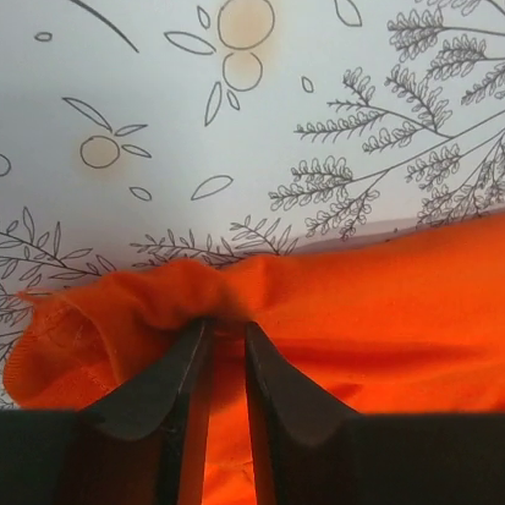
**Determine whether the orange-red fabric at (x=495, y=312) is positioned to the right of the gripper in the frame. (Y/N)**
Y.

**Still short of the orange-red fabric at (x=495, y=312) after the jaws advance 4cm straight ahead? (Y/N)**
N.

